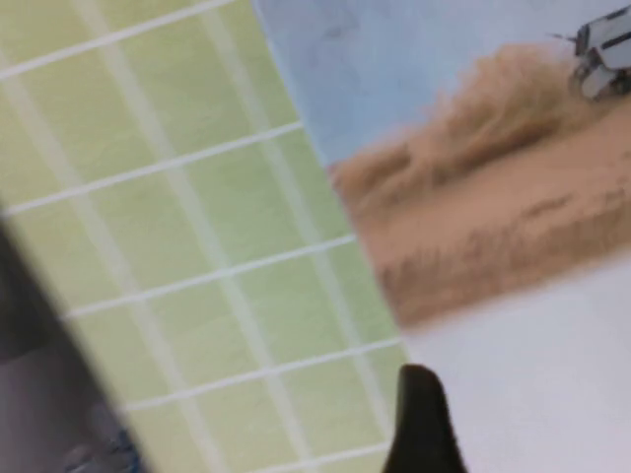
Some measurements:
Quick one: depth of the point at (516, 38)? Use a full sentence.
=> The distance between the camera and the point at (516, 38) comes out to 23.3cm.
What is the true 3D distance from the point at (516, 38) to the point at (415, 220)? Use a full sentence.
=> Measured point to point, the point at (516, 38) and the point at (415, 220) are 8.0cm apart.
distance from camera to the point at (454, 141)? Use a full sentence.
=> The point at (454, 141) lies at roughly 24.2cm from the camera.
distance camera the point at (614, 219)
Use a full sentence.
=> In camera coordinates, the point at (614, 219) has a depth of 24.7cm.
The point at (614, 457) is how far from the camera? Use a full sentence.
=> The camera is separated from the point at (614, 457) by 27.5cm.
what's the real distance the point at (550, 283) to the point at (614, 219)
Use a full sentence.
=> As the crow flies, the point at (550, 283) to the point at (614, 219) is 3.6cm.
